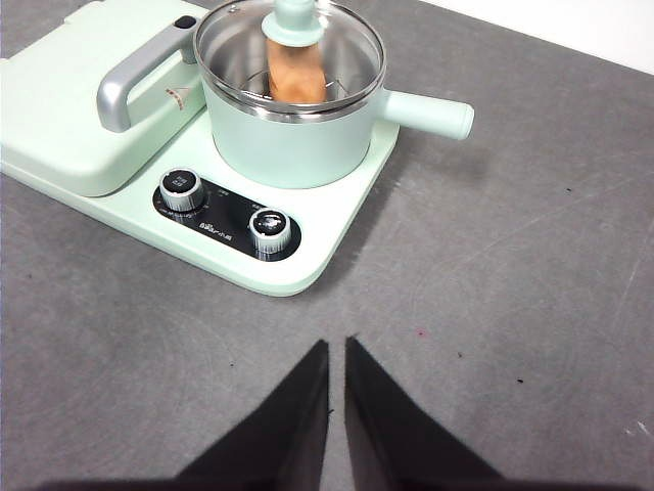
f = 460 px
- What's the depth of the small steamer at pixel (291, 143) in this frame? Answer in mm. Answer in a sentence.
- Its depth is about 371 millimeters.
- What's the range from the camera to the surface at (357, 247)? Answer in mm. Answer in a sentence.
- It's about 454 millimeters away.
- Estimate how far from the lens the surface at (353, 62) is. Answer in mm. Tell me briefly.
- Estimated at 416 millimeters.
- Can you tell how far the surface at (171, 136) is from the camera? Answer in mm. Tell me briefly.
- Roughly 428 millimeters.
